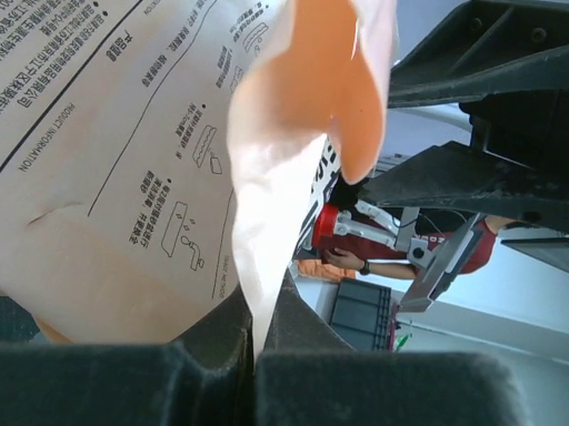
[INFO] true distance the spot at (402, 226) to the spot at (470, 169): 680mm
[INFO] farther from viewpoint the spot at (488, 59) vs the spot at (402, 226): The spot at (402, 226)
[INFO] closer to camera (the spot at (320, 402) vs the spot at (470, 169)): The spot at (320, 402)
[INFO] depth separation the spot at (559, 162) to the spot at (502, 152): 35mm
